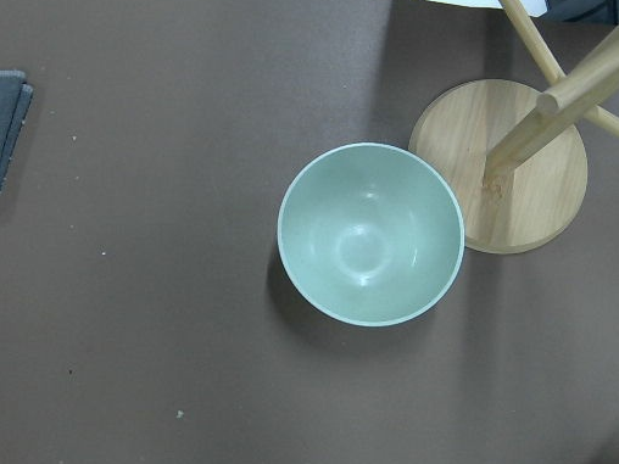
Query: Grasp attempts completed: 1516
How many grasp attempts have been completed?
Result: A total of 1516 grasp attempts have been completed.
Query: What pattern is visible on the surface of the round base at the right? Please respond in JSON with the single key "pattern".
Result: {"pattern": "wood grain"}
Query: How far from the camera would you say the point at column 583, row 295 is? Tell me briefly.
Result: Close to 458 millimeters.
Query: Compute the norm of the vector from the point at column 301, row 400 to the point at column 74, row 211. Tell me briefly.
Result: Straight line: 235 millimeters.
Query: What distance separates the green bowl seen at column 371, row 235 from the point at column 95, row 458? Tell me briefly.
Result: I get 266 millimeters.
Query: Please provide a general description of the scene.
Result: An empty pale green bowl rests on a dark grey-brown surface, viewed from above. To its upper right stands an object with a round base, an upright post and crossing rods. Part of a dark folded item is visible at the left edge.
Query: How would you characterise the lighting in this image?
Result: Rather dim, with soft shadows.
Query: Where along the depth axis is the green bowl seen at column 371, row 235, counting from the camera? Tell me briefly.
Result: I'd estimate 450 millimeters.
